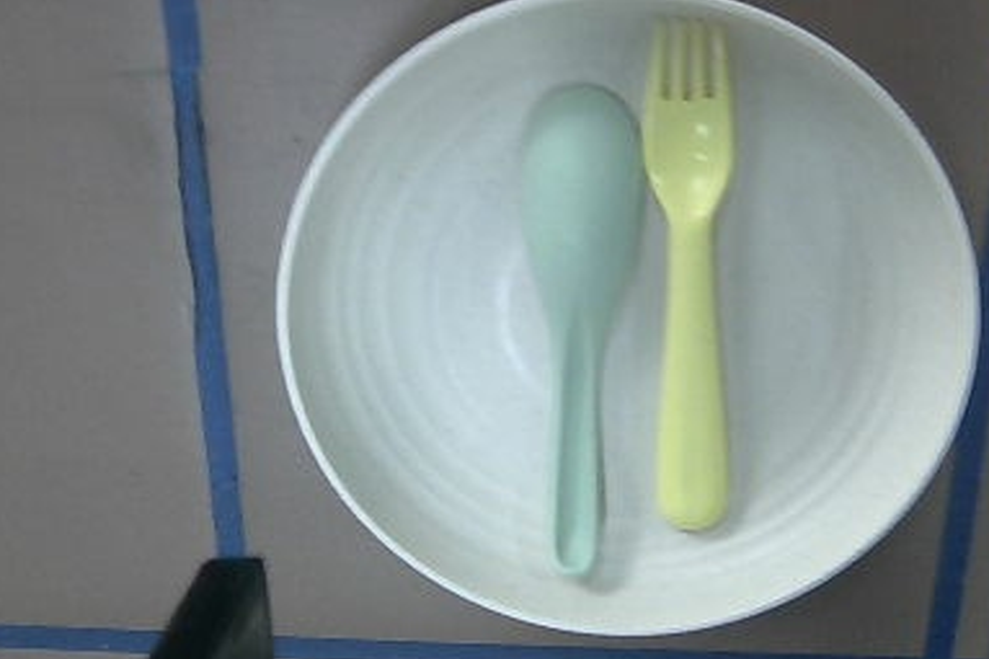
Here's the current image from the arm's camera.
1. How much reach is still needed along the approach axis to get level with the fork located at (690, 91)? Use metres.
The fork located at (690, 91) is 0.186 m ahead.
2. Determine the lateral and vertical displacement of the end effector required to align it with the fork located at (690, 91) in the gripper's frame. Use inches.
Move 1.0 in right and 2.1 in up.
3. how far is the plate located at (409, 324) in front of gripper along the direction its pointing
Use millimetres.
That'd be 202 mm.
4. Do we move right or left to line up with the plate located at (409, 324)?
Confirmed: left.
